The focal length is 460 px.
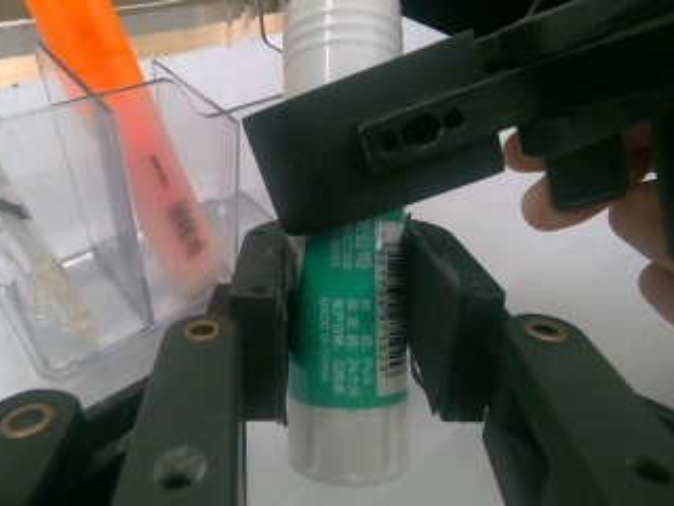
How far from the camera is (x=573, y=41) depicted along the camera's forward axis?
3.09 inches

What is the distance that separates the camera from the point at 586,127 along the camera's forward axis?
0.277 feet

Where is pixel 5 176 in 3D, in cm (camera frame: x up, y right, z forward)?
(1.8, -8.0, 10.2)

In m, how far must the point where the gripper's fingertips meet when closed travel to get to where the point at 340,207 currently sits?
0.027

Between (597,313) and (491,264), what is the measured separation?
2.07 inches

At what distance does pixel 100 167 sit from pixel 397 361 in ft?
0.307

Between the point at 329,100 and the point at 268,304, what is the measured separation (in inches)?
1.60

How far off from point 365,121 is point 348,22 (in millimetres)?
25

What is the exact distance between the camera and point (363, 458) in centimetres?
8.2

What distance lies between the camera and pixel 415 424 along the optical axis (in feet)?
0.568

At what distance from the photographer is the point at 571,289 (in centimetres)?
24.2

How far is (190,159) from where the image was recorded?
0.460 ft

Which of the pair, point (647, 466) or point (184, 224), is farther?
point (184, 224)

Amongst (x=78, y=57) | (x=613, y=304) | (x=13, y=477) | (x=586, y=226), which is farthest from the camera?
(x=586, y=226)

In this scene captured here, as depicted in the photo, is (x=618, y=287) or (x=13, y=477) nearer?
(x=13, y=477)

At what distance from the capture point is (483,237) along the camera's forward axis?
0.860 ft

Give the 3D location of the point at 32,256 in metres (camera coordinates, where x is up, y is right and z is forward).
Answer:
(-0.001, -0.086, 0.121)

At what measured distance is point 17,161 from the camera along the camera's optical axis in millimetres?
103

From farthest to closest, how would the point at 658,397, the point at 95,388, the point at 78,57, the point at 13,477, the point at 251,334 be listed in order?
the point at 658,397, the point at 95,388, the point at 78,57, the point at 251,334, the point at 13,477

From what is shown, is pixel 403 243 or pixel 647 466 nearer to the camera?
pixel 647 466

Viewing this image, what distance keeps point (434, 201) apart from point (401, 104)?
200 mm

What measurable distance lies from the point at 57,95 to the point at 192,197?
57 mm

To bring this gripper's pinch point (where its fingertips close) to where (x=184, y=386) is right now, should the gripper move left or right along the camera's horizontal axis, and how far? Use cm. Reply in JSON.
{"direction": "left", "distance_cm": 1.7}

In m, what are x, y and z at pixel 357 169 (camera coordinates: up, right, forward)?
(0.016, 0.004, 0.089)

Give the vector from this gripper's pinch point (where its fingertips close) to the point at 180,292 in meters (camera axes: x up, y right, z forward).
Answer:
(-0.013, -0.063, 0.065)

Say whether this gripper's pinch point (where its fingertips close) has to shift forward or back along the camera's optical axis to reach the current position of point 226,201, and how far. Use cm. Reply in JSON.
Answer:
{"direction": "forward", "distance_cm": 5.2}

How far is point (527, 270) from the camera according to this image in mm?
247
